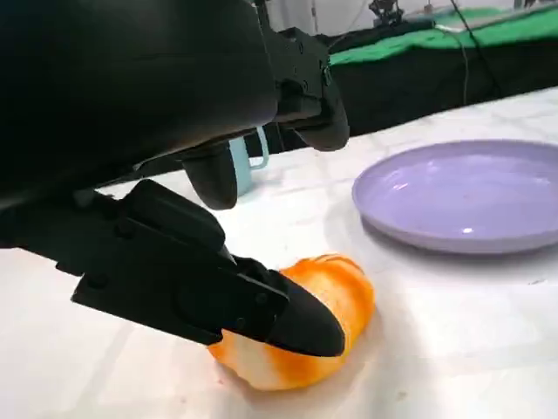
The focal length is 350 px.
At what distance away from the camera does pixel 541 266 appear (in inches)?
8.99

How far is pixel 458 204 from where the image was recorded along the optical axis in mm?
316

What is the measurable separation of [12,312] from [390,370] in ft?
1.160

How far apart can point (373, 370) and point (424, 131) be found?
1.471ft

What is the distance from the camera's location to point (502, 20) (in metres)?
0.774

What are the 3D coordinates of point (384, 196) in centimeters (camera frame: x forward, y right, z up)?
(35.4, 10.3, 1.4)

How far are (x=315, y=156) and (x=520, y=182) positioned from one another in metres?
0.303

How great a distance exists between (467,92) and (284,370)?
83.7 cm

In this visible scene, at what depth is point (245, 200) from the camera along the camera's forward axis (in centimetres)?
45.9

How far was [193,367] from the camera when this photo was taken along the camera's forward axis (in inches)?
8.64

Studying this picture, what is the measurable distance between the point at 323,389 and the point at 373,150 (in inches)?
15.73

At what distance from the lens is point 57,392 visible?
0.225 m

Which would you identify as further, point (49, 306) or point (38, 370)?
point (49, 306)

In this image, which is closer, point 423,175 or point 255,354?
point 255,354

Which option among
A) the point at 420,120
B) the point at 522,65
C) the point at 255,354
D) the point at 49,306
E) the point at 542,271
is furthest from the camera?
the point at 522,65

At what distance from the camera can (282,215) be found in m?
0.391

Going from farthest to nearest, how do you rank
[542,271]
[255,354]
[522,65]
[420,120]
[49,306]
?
1. [522,65]
2. [420,120]
3. [49,306]
4. [542,271]
5. [255,354]

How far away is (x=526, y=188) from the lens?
30.2cm

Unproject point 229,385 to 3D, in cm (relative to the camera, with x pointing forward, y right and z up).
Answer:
(20.0, -3.2, -10.3)

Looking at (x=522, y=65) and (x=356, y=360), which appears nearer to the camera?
(x=356, y=360)

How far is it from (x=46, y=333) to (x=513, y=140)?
0.469 meters

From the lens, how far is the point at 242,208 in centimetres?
43.6

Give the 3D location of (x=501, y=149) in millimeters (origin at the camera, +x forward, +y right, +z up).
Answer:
(349, 224, 63)
